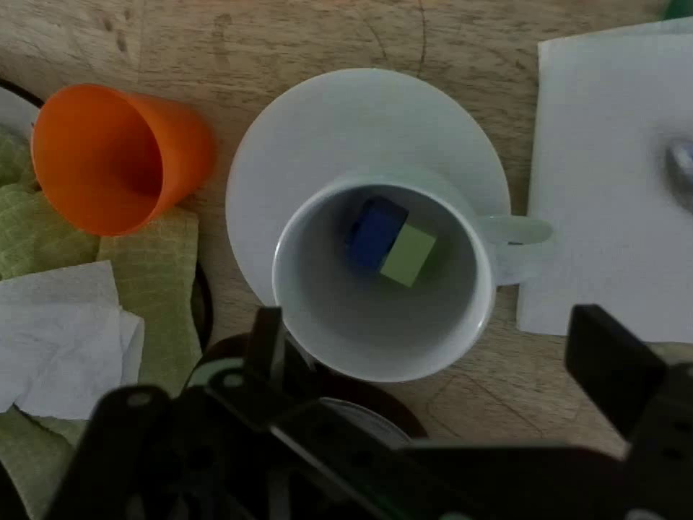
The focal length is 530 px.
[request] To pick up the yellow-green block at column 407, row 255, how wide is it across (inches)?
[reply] 0.8 in.
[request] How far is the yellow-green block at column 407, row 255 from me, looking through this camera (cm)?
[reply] 28.5 cm.
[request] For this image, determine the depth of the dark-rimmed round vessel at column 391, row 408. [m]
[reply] 0.349 m.
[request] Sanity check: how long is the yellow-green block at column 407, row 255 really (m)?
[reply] 0.031 m.
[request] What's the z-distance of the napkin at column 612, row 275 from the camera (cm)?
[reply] 30.5 cm.
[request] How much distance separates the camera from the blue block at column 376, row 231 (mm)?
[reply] 286 mm.
